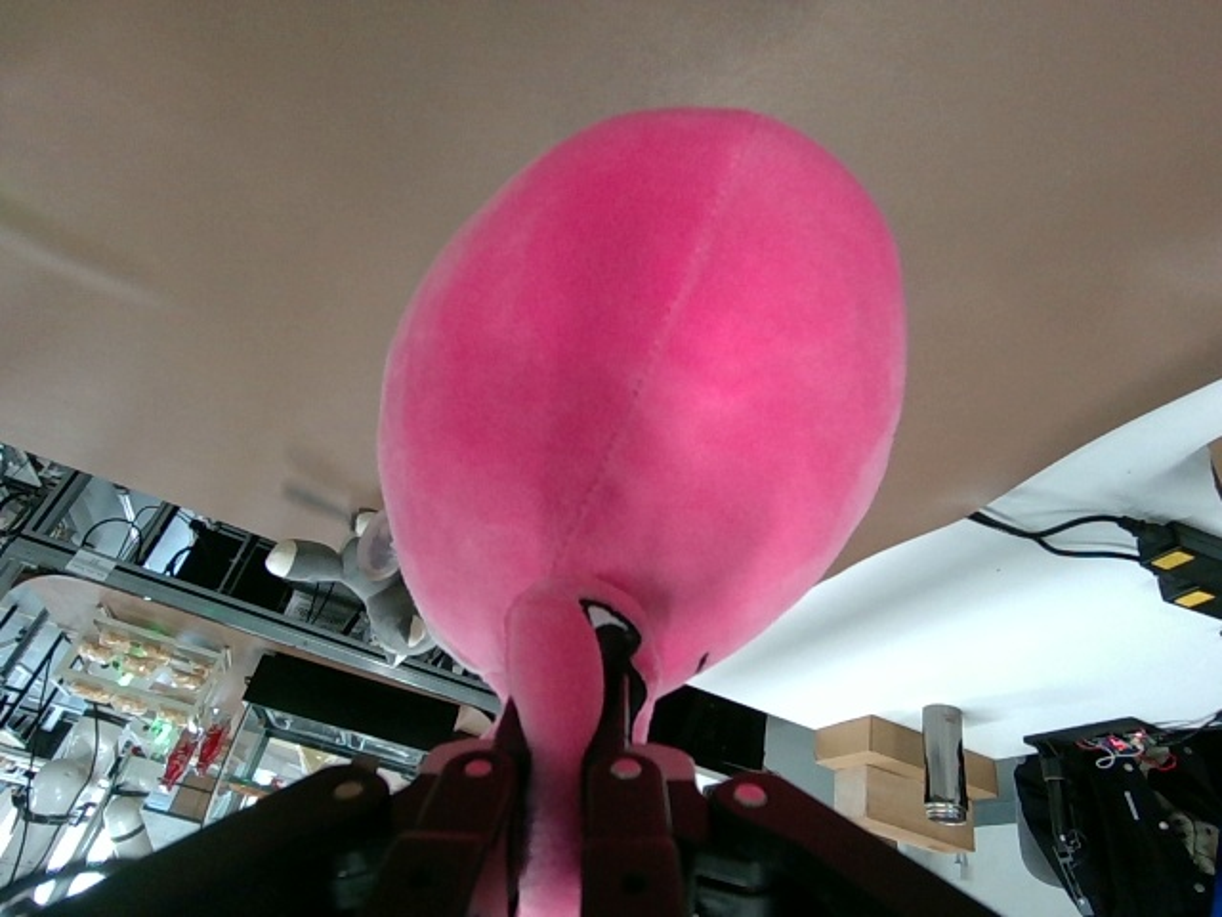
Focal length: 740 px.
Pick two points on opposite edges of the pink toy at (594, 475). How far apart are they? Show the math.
Real size ≈ 12.1 cm
Endpoints: (400, 333), (781, 611)
Size in pixels = sqrt((781 - 400)^2 + (611 - 333)^2) = 472 px
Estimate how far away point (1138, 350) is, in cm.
54.6
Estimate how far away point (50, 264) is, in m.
0.670
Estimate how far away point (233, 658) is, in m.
1.997
